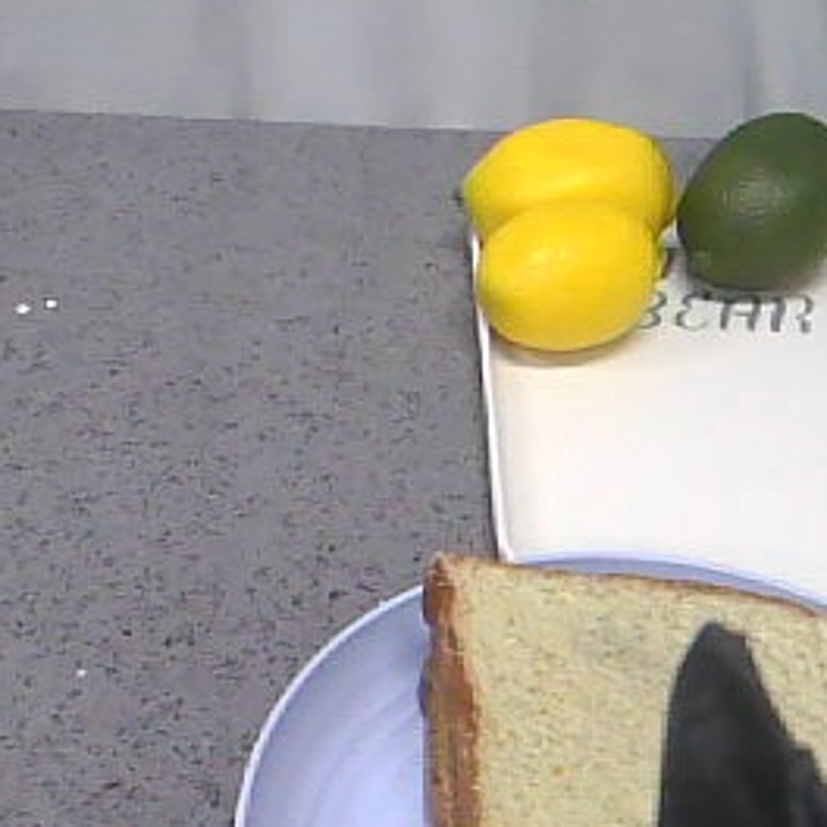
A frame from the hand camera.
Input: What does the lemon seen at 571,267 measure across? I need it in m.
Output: 0.071 m
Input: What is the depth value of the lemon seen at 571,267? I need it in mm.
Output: 579 mm
